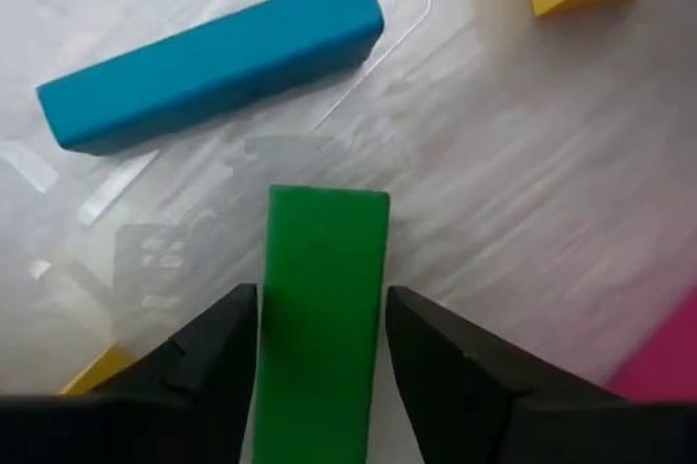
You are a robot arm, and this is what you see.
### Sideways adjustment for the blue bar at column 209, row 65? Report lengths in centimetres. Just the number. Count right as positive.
-2.5

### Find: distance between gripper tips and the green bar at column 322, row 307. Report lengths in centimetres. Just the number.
1.6

